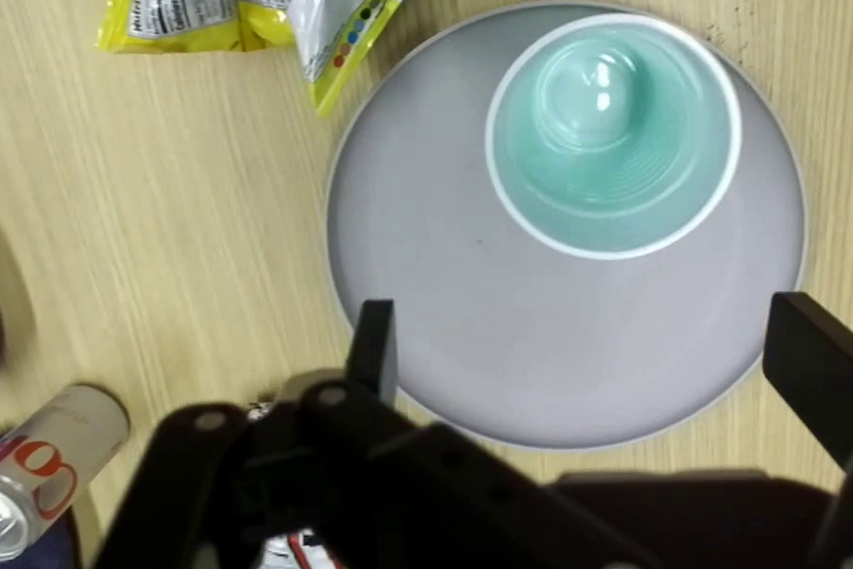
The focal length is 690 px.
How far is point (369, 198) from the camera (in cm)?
39.8
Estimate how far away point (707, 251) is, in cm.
38.7
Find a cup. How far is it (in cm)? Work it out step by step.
Pixel: (611, 135)
Endpoints: (486, 136), (741, 136)
Apparent span = 741 − 486 = 255 px
True span ≈ 12.6 cm
Depth = focal length × true span ÷ apparent span = 690 × 12.6 ÷ 255 = 34.1 cm
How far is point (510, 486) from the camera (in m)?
0.088
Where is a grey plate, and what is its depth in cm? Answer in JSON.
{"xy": [446, 245], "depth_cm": 40.3}
